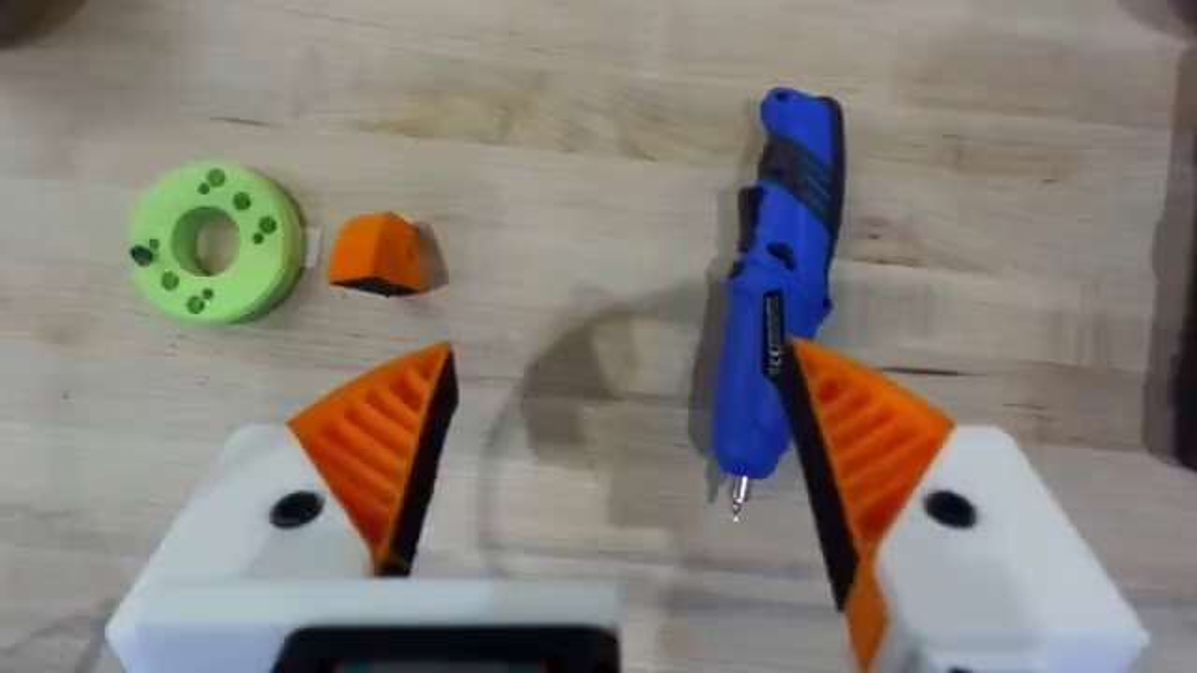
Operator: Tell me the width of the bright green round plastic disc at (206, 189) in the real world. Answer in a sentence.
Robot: The real width of the bright green round plastic disc at (206, 189) is roughly 9.1 cm.
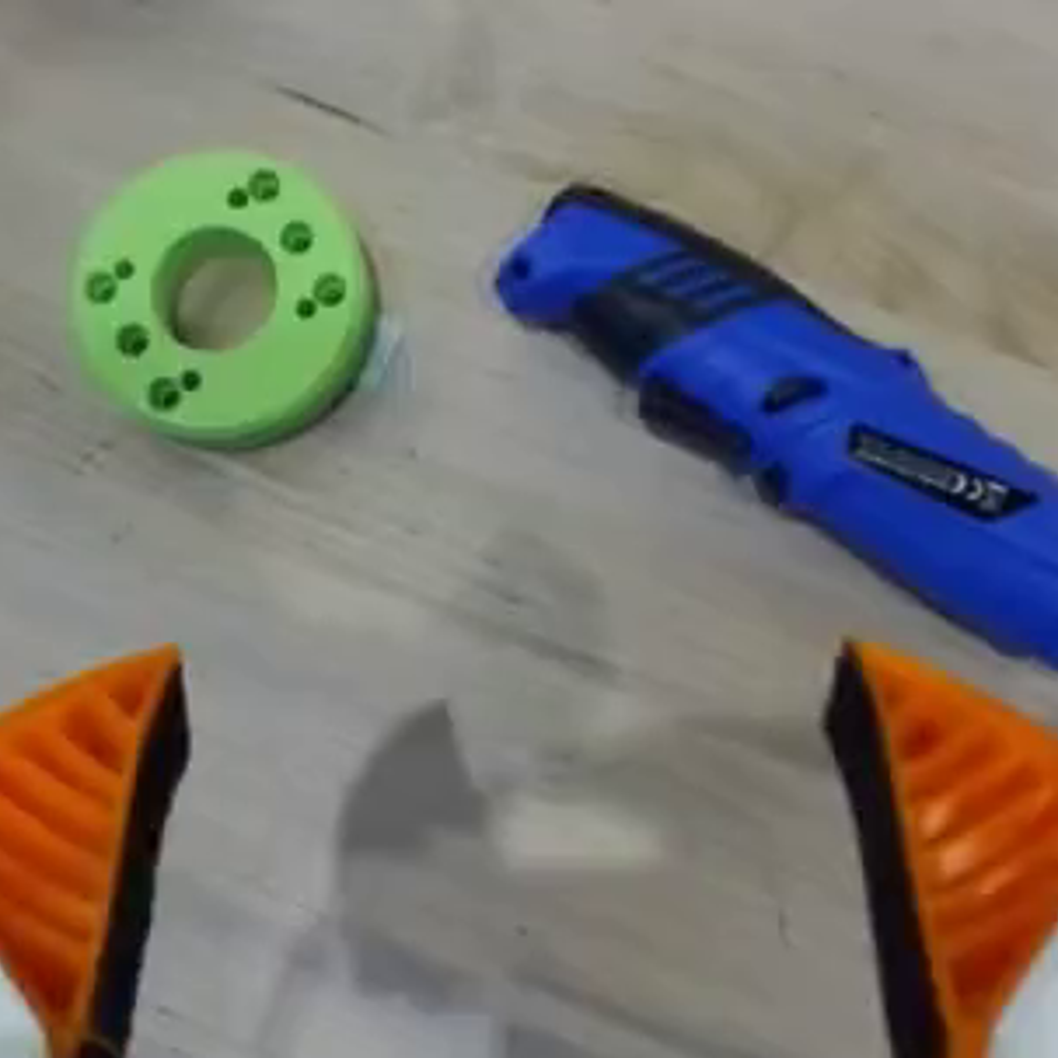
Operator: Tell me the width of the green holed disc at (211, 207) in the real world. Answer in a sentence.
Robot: The real width of the green holed disc at (211, 207) is roughly 9.0 cm.
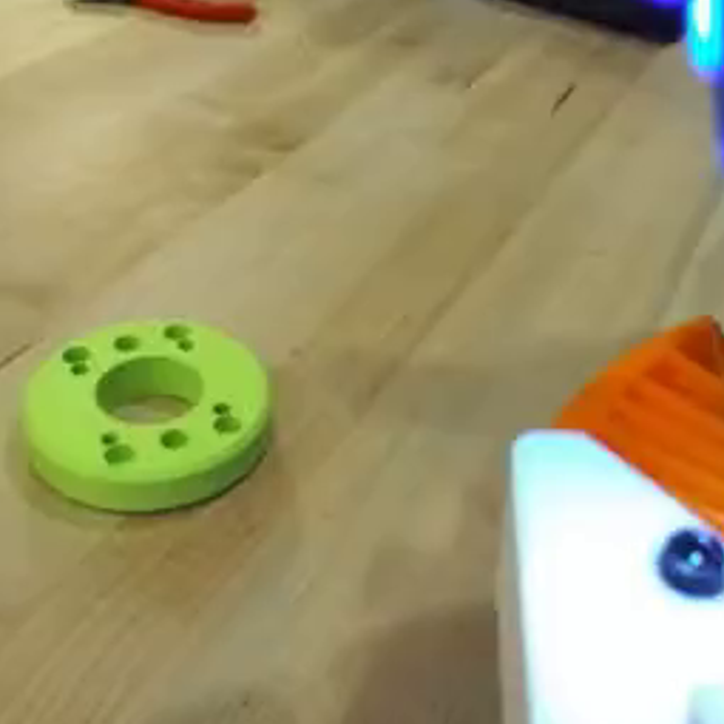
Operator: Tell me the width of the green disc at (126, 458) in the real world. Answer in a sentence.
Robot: The real width of the green disc at (126, 458) is roughly 8.5 cm.
